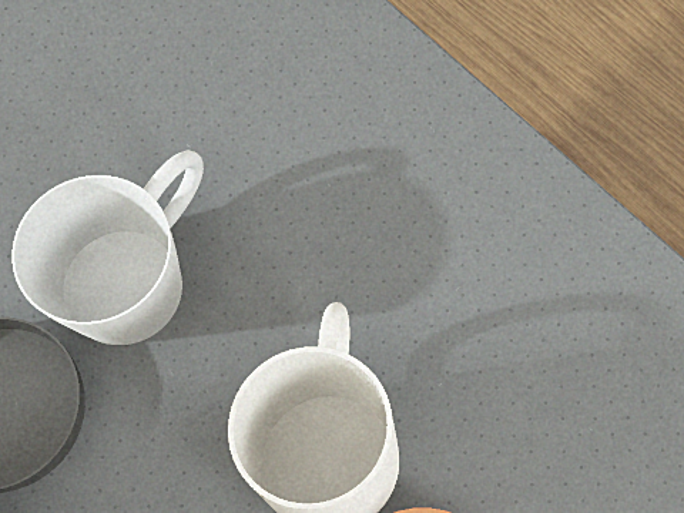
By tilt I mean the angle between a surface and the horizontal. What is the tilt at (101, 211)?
83°
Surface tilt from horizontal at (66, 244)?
83°
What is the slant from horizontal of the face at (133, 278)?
0°
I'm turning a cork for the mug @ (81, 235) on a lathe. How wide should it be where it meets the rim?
8.4 cm
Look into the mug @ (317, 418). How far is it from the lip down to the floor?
9.8 cm
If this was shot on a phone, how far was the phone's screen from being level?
20°
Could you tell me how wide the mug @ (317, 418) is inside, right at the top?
7.7 cm
